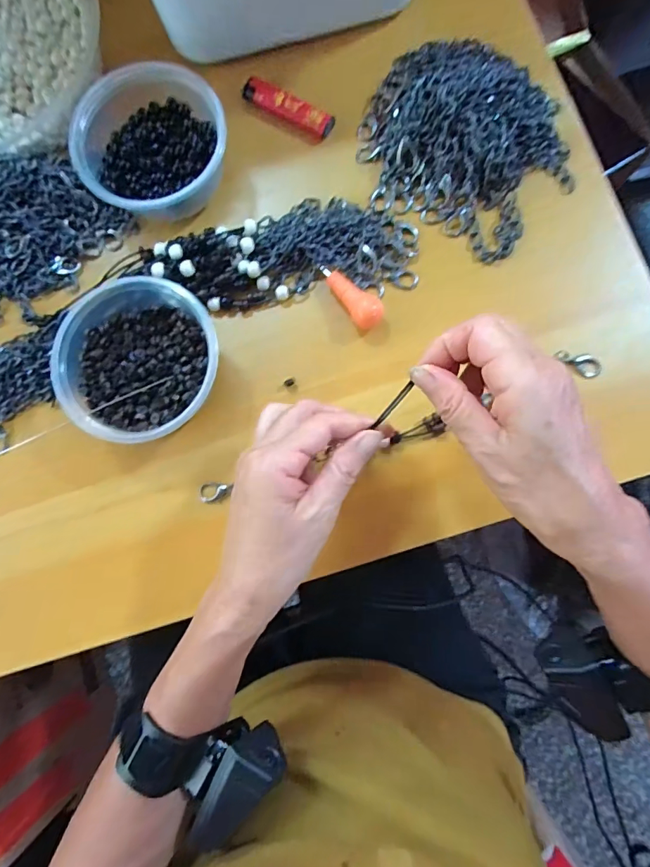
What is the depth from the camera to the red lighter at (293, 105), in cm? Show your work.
Edge pixels: (243, 86), (331, 131)
True size across the view: about 8.2 cm
Size in the image = sqrt((331 - 243)^2 + (131 - 86)^2) = 99 px
Focal length: about 440 px
Distance = focal length * true size / size in the image = 440 * 8.2 / 99 = 36.4 cm
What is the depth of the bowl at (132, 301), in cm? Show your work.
Edge pixels: (49, 361), (219, 361)
True size across the view: about 12.2 cm
Size in the image = 219 - 49 = 170 px
Distance = focal length * true size / size in the image = 440 * 12.2 / 170 = 31.6 cm
